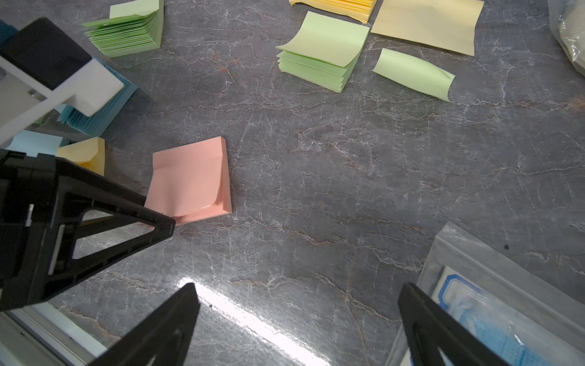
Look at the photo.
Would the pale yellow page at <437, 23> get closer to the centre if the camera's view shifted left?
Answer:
No.
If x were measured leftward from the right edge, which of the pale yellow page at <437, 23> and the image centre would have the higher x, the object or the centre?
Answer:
The centre.
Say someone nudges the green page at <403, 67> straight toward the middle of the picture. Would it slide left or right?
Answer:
Left.
